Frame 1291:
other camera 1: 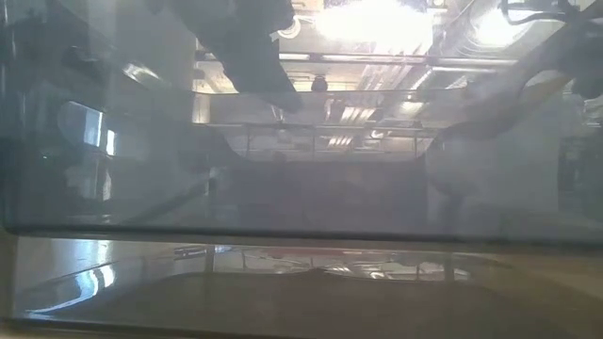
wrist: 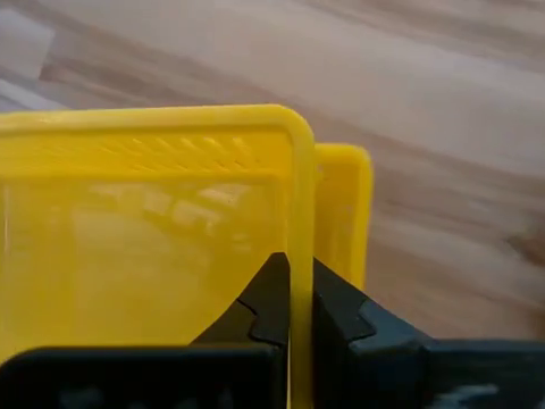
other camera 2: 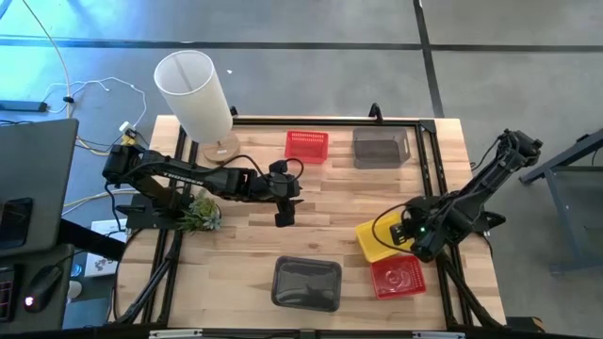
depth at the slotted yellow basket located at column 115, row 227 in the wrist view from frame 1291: 16 cm
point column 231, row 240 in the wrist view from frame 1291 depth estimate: 16 cm
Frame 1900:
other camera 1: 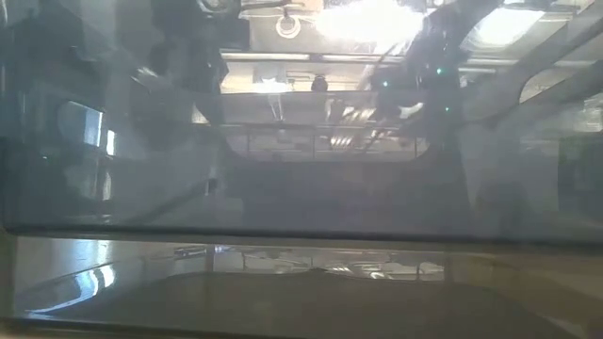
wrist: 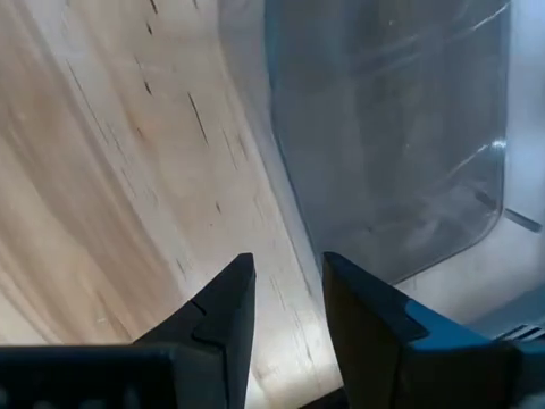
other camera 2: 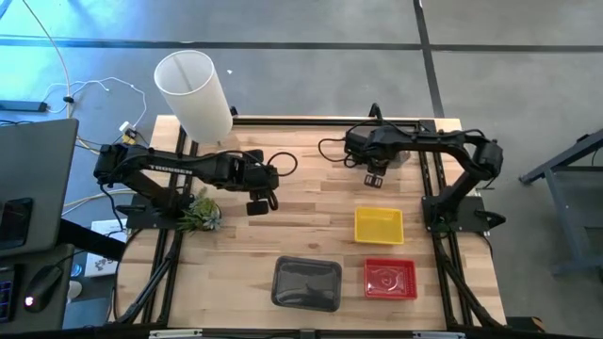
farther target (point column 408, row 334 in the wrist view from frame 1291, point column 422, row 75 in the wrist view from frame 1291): point column 422, row 75 in the wrist view from frame 1291
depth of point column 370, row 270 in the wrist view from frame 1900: 22 cm
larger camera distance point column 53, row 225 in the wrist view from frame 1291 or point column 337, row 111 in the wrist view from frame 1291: point column 337, row 111 in the wrist view from frame 1291
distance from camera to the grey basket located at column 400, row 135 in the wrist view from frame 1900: 18 cm
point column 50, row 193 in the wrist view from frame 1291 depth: 16 cm
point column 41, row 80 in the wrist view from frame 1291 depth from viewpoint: 24 cm
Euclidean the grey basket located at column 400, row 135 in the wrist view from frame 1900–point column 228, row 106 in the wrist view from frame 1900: 9 cm
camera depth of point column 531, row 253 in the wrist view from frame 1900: 26 cm
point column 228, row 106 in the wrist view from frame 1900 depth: 14 cm
